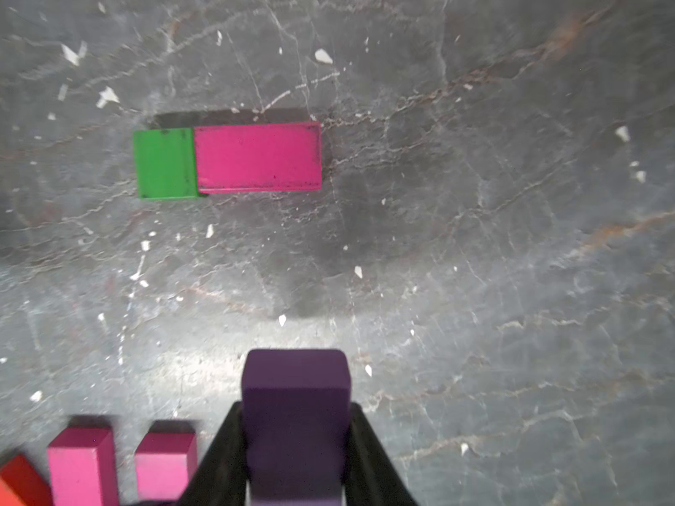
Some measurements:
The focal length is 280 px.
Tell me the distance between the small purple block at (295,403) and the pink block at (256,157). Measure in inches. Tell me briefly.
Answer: My estimate is 4.0 inches.
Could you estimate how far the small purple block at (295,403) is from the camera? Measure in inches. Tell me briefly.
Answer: It's roughly 3.0 inches from the lens.
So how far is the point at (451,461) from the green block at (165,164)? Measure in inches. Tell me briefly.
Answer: That's roughly 9.1 inches.
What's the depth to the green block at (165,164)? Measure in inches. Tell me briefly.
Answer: The depth is 4.9 inches.
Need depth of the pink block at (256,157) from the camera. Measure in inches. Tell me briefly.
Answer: 5.1 inches, roughly.
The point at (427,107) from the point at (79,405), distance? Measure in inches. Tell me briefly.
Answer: Best guess: 10.0 inches.
